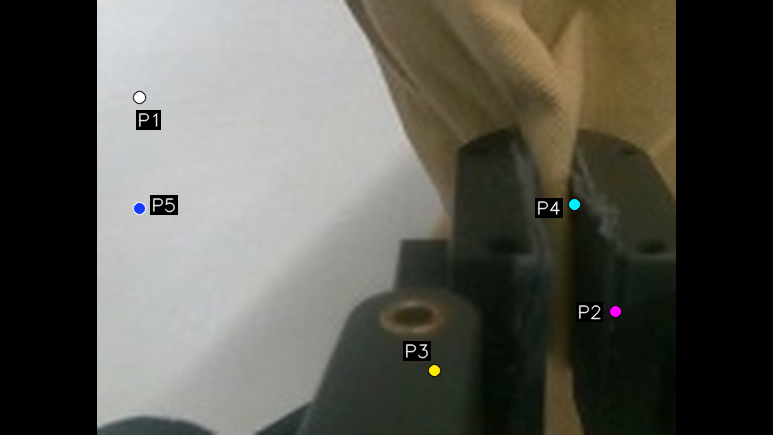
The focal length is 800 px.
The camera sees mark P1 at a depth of 21.5 centimetres.
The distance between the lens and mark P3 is 6.9 centimetres.
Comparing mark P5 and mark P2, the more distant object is mark P5.
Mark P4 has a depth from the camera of 9.5 centimetres.
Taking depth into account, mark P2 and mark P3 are 2.2 centimetres apart.
